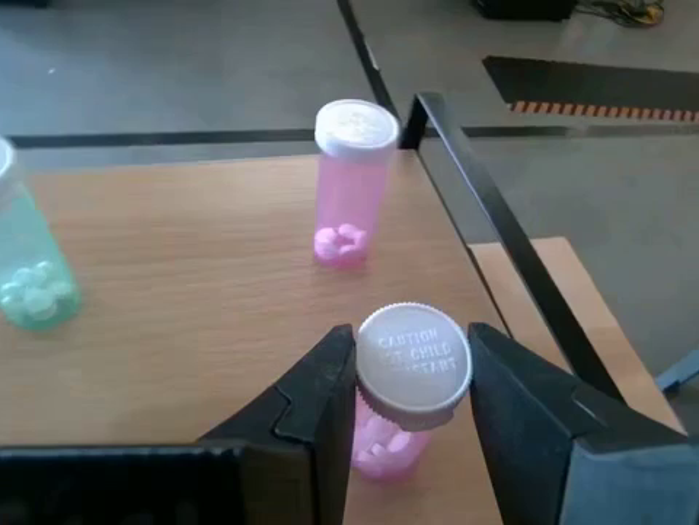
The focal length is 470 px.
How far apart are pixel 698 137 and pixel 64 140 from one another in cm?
281.9

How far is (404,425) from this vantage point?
0.094 m

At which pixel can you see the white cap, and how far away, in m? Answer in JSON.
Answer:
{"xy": [408, 358], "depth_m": 0.098}

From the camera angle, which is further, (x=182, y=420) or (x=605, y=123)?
(x=605, y=123)

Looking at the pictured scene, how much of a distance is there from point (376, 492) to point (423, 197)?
0.134m

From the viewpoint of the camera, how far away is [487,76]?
2377 millimetres

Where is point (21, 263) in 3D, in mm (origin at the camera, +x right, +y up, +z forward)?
(-96, 0, 141)

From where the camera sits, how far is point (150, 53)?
2.016m

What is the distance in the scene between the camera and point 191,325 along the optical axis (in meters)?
0.169

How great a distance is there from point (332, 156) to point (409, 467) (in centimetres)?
10.1

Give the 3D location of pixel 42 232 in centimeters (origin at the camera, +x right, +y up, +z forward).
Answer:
(-9.0, 0.9, 14.2)

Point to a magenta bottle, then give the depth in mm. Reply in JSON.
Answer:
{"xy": [396, 387], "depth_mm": 94}

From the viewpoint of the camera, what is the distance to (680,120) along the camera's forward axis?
7.790 feet

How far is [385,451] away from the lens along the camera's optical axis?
5.30 inches

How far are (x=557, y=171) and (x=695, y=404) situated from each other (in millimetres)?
1022

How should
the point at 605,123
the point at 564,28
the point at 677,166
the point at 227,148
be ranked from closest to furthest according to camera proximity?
1. the point at 227,148
2. the point at 677,166
3. the point at 605,123
4. the point at 564,28

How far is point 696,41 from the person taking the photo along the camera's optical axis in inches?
123.34

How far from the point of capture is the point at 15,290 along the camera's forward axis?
0.491 feet

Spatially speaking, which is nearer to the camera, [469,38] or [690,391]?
[690,391]
